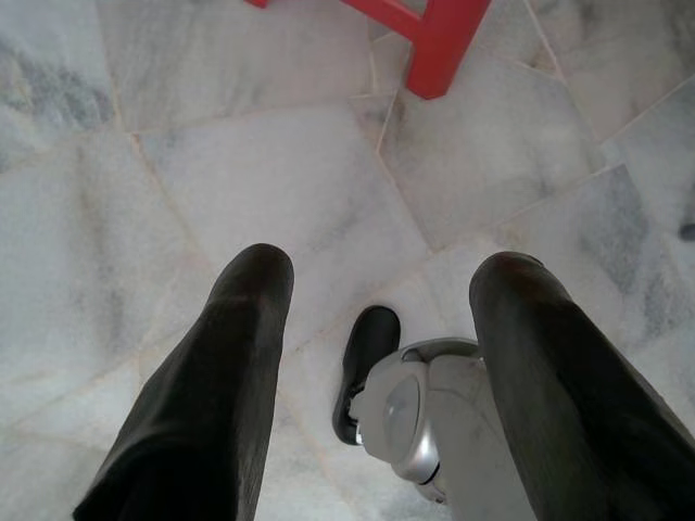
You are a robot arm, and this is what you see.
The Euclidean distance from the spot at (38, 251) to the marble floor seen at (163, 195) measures 188 millimeters.
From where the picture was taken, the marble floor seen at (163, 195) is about 625 millimeters away.
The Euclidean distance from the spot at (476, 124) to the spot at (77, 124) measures 577 millimeters.
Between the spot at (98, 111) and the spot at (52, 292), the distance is 263 millimeters.
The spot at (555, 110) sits 678 millimeters from the camera.
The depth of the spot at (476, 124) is 666 millimeters.
